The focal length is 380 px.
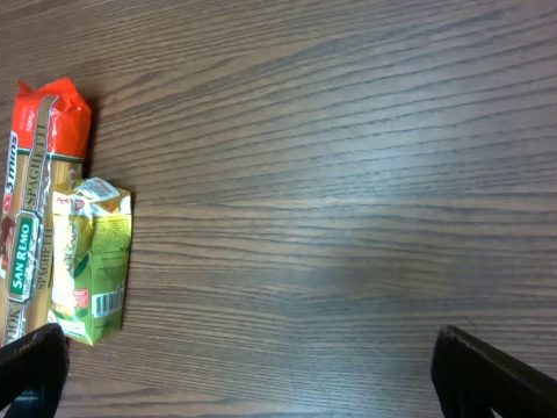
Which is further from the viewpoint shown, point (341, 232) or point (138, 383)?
point (138, 383)

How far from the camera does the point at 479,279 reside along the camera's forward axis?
0.265 m

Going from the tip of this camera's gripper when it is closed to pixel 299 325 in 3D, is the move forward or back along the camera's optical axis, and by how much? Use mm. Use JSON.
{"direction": "forward", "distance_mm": 201}

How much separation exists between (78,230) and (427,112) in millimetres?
283

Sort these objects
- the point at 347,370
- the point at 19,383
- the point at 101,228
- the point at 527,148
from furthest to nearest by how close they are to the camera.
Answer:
the point at 101,228, the point at 347,370, the point at 527,148, the point at 19,383

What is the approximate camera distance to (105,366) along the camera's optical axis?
1.123ft

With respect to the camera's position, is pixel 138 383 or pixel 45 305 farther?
pixel 138 383

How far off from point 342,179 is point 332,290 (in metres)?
0.084

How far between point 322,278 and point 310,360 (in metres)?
0.065

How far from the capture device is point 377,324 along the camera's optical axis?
0.923 ft

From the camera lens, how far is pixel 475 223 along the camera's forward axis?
0.265m

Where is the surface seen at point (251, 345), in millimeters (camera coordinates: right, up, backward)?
(-23, -111, -306)

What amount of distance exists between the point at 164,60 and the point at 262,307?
8.93 inches

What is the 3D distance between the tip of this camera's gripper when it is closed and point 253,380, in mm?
236

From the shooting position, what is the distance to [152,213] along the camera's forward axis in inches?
12.86

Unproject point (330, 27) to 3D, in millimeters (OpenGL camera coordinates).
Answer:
(38, 137, -286)

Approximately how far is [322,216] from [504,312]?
136mm

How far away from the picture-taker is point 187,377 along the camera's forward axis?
32.1cm

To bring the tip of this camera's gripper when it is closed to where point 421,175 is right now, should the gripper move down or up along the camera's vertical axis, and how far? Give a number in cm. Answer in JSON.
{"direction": "up", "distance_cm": 5.8}

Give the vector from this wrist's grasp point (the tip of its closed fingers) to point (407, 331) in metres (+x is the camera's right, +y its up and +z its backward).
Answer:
(0.100, -0.053, -0.182)

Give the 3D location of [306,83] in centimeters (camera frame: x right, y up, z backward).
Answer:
(2.1, 9.7, -29.1)

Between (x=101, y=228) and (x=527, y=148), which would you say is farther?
(x=101, y=228)

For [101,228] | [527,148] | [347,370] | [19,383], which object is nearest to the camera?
[19,383]

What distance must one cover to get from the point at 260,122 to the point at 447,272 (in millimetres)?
176

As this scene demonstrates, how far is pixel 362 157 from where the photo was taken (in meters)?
0.282

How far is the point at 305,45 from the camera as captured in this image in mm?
291

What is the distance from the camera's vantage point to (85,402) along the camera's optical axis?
1.145ft
